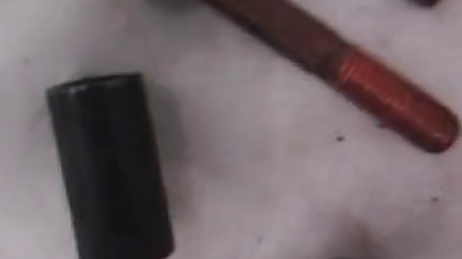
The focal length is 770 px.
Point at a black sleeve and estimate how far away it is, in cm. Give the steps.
Location: (110, 168)
Opposite edges: (63, 183), (160, 164)
Span in pixels = √((160 − 63)² + (183 − 164)²) = 99 px
Real span ≈ 1.8 cm
Depth = focal length × real span / span in pixels = 770 × 1.8 / 99 = 14.0 cm
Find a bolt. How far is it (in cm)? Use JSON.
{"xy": [280, 16], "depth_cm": 14.3}
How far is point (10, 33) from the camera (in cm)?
14.9
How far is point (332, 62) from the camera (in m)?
0.144
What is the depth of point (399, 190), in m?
0.156
